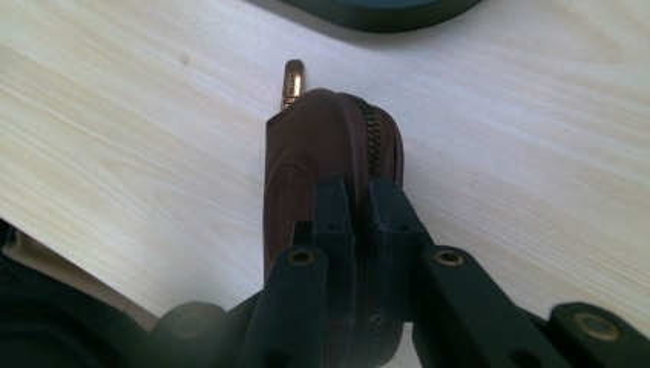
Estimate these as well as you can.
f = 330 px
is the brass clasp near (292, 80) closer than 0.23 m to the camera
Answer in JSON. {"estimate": true}
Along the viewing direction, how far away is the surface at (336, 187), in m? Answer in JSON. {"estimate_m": 0.10}
